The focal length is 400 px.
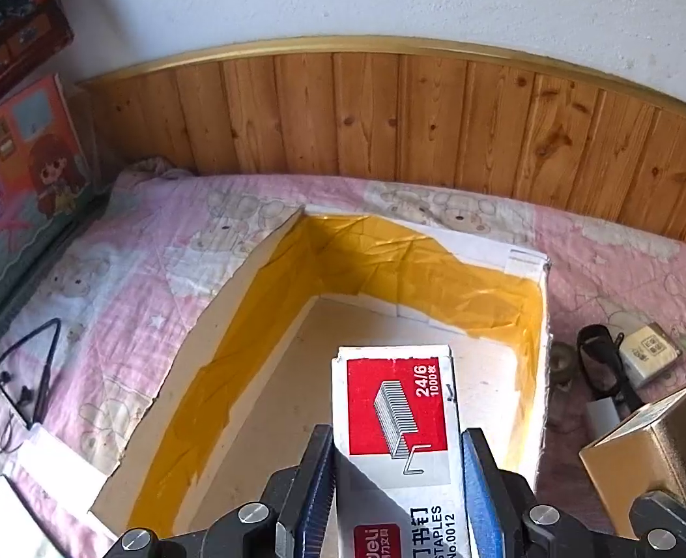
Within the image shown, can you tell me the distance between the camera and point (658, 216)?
21.32 inches

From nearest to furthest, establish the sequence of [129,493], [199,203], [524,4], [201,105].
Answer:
[129,493] < [524,4] < [201,105] < [199,203]

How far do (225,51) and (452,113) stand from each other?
0.313m

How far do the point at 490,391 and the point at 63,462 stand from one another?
1.342 ft

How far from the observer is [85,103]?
0.502 metres

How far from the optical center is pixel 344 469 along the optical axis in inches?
4.03

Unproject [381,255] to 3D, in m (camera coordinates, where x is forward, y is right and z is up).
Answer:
(0.356, 0.034, 0.021)

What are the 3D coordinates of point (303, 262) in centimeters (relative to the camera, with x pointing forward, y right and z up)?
(38.2, -3.8, 1.6)

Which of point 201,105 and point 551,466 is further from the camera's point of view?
point 201,105

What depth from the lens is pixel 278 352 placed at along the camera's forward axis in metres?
0.363

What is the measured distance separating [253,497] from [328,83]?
1.544 ft

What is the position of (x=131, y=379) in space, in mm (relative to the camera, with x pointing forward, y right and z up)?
(358, -217, -93)

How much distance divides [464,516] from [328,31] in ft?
1.696

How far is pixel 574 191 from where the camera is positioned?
0.558 metres

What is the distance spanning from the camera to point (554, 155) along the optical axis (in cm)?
52.2

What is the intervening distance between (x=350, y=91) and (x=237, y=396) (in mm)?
393

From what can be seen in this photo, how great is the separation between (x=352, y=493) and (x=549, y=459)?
0.257 m

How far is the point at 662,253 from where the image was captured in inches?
18.55

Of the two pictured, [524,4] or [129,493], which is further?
[524,4]

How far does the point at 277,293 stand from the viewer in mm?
366

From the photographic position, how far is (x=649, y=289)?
41.4 cm

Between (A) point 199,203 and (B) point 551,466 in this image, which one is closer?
(B) point 551,466

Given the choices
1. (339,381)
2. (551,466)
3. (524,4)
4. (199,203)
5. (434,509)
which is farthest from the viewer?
(199,203)
